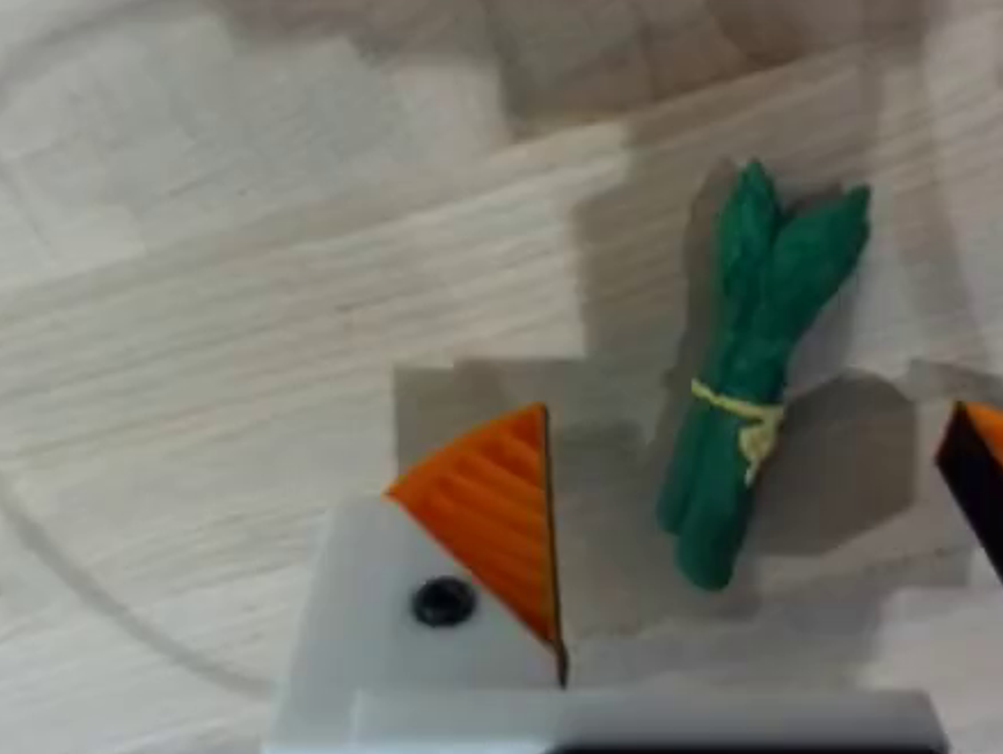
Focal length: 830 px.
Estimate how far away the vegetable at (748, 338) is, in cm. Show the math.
Physical span ≈ 8.5 cm
Endpoints: (671, 532), (800, 211)
Apparent span = √((800 - 671)² + (532 - 211)²) = 346 px
Depth = focal length · physical span / apparent span = 830 · 8.5 / 346 = 20.4 cm
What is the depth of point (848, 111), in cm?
19.8
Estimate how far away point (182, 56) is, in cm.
19.2
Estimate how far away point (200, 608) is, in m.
0.24
